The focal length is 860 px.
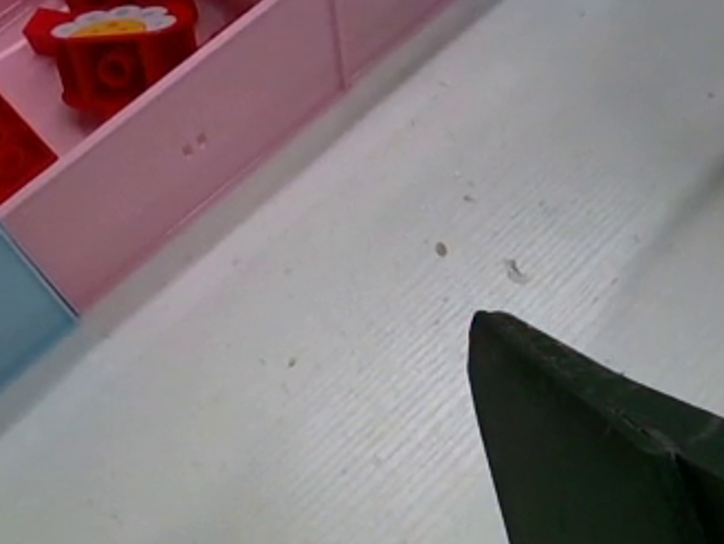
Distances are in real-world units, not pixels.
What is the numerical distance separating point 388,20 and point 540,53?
2.56 inches

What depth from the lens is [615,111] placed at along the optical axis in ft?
1.161

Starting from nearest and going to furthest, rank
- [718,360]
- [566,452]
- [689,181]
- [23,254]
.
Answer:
[566,452] → [23,254] → [718,360] → [689,181]

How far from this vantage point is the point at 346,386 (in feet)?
1.011

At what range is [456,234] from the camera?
0.333 metres

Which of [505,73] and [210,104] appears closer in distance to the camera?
[210,104]

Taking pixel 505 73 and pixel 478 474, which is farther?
pixel 505 73

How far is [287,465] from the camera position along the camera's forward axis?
296 millimetres

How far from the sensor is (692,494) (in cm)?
8.3

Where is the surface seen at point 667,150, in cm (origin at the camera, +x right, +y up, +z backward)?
(11.4, 4.6, -34.3)

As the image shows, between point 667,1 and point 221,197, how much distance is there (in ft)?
0.674

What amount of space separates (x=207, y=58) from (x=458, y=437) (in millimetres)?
153

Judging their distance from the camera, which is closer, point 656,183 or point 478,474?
point 478,474

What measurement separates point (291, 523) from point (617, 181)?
17.4 cm

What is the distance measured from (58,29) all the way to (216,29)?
7.4 cm

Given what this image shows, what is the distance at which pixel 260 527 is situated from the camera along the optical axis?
0.943ft

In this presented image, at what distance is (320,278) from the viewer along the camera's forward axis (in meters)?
0.329

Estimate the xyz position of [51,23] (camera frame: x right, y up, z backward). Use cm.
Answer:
(-14.2, 11.4, -37.6)

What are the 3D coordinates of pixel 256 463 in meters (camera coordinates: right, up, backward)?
(-0.037, -0.066, -0.297)

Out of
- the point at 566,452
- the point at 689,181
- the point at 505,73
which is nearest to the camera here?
the point at 566,452

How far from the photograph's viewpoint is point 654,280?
318 millimetres

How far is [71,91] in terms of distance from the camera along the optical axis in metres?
0.359

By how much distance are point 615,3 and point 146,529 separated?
28.6 cm
